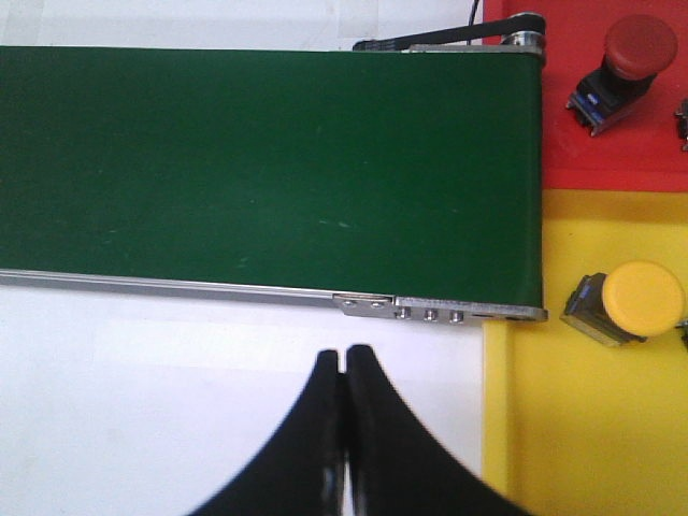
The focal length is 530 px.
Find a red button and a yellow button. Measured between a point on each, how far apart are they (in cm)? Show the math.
Red button: at (641, 45), depth ≈ 29.4 cm
Yellow button: at (643, 298), depth ≈ 26.2 cm
Offset across the image ≈ 13.7 cm
Depth offset = 29.4 − 26.2 = 3.2 cm
Straight-line distance = √(offset across the image² + depth offset²) = √(13.7² + 3.2²) = 14.1 cm
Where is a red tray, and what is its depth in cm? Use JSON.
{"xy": [634, 156], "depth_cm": 35.9}
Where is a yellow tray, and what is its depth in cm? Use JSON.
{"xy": [586, 425], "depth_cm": 32.0}
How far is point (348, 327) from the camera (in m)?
0.354
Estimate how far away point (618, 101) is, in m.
0.328
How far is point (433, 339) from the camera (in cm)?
34.6
